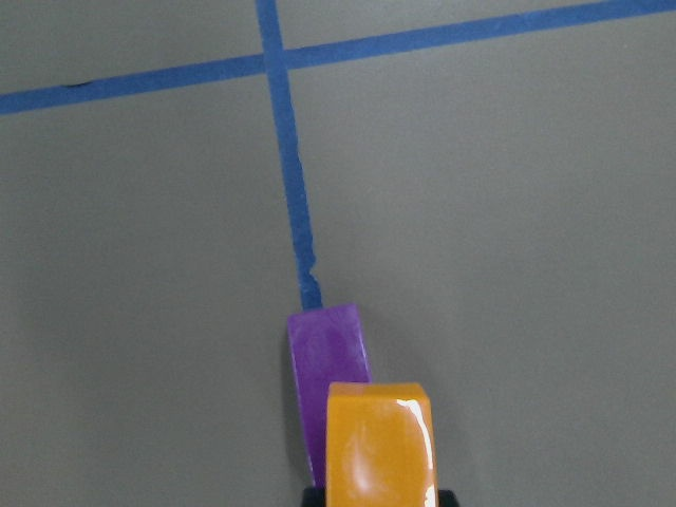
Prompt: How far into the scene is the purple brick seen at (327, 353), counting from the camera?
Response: about 20.6 centimetres

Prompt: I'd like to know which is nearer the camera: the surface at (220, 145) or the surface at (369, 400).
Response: the surface at (369, 400)

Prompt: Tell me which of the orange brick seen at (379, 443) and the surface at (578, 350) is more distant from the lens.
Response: the surface at (578, 350)

